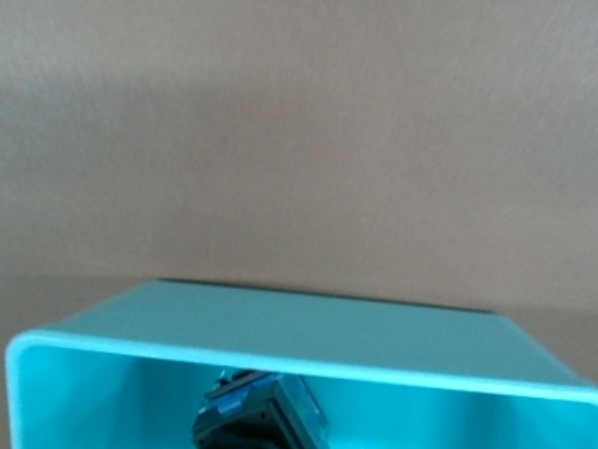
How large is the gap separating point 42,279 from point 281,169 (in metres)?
0.093

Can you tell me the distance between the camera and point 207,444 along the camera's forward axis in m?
0.160

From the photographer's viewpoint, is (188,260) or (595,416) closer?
(595,416)

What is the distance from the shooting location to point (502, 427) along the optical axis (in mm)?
199

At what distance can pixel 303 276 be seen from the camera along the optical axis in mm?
210

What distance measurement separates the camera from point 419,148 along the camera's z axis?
0.199 meters

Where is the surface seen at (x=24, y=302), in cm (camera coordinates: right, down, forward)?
(-9.7, 2.8, 22.0)

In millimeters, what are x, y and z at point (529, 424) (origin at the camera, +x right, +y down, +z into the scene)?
(68, 59, 178)

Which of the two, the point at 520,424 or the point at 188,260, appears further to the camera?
the point at 188,260

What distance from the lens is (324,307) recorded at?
0.196 m

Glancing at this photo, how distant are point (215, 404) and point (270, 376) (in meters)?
0.018

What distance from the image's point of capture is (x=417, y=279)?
207 mm

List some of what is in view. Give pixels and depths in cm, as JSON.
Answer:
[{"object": "cyan box", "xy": [531, 366], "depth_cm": 15.2}]

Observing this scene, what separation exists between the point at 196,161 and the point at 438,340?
0.316 feet

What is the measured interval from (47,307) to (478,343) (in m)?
0.148

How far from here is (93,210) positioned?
212 millimetres

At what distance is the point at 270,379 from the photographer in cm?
18.2

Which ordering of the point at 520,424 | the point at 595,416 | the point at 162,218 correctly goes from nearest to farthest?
the point at 595,416, the point at 520,424, the point at 162,218
